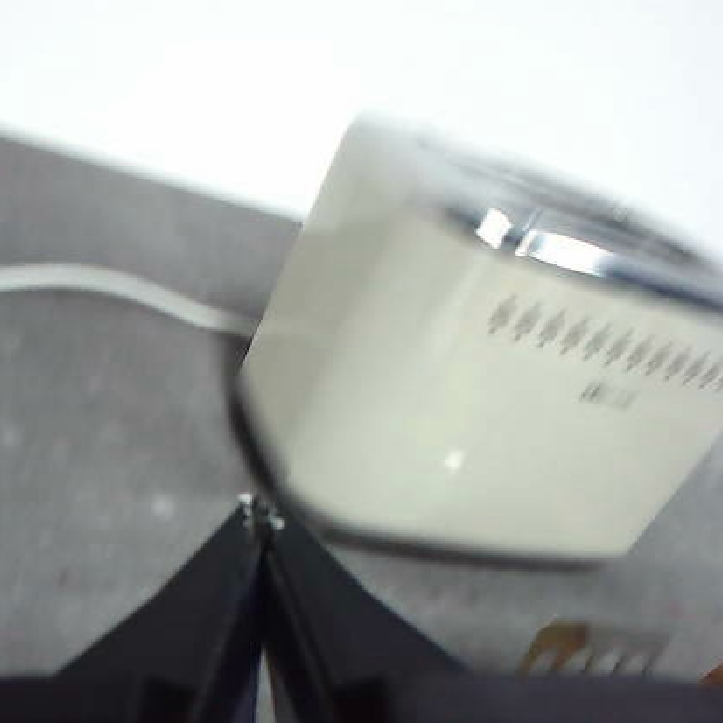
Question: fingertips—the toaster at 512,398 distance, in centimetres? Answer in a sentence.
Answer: The gap from the gripper tips to the toaster at 512,398 is around 25.4 cm.

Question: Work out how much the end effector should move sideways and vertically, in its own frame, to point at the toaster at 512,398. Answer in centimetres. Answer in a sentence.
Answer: Aligning the claw with the toaster at 512,398 in the gripper's own frame takes 11.3 cm to the right and 6.9 cm down.

